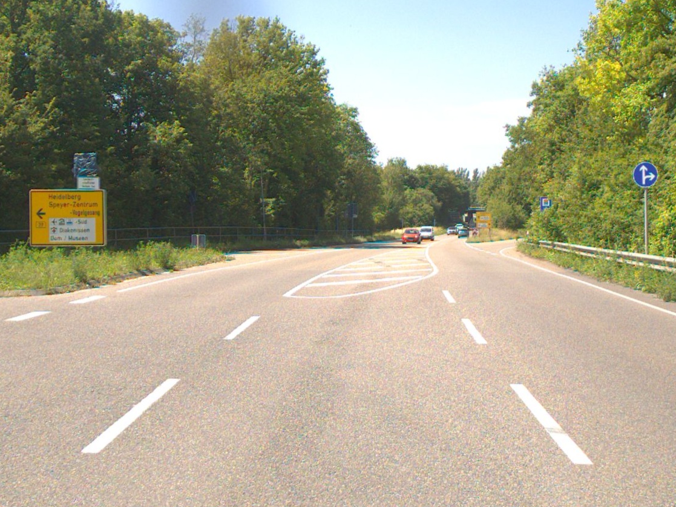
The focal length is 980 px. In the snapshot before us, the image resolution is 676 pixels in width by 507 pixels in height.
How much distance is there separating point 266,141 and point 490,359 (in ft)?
198

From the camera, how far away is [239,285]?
870 inches

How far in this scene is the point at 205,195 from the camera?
59.6 meters

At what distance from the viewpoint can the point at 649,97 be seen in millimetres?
33753

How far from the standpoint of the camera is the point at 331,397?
831cm

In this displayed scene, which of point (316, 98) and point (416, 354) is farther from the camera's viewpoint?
point (316, 98)

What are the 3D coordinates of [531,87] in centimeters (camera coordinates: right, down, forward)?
(1242, -1018, 6208)

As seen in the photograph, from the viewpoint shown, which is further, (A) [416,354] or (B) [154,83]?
(B) [154,83]

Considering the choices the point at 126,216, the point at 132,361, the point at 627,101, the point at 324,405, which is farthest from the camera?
the point at 126,216

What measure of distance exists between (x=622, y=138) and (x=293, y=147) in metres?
40.1

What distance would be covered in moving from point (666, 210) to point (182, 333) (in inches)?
606

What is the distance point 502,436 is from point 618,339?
238 inches

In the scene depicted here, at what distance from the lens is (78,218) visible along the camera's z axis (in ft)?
84.9

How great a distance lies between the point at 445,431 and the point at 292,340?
5239 mm

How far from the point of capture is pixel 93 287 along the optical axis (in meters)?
21.0

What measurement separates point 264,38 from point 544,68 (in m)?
22.5

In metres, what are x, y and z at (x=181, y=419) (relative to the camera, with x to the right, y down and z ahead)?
(-1.16, 1.18, 7.40)

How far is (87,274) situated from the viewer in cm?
2138

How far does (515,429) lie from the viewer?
7.07 metres

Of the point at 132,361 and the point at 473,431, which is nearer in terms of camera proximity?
the point at 473,431

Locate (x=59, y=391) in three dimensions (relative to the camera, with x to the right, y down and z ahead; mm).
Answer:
(-2393, 1122, 8584)

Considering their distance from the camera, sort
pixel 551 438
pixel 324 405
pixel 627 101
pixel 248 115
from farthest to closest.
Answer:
pixel 248 115
pixel 627 101
pixel 324 405
pixel 551 438

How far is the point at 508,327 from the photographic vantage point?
1361cm
